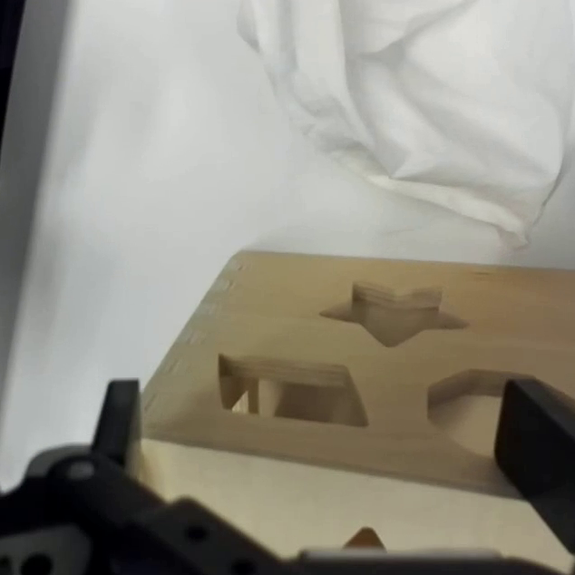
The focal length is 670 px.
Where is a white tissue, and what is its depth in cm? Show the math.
Position in the image: (423, 84)
Opposite edges: (292, 122), (568, 122)
Apparent size = 568 - 292 = 276 px
Actual size: about 9.1 cm
Depth = focal length * actual size / apparent size = 670 * 9.1 / 276 = 22.1 cm
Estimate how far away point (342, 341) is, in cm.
20.9
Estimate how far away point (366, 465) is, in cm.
15.8
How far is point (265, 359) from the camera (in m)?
0.201
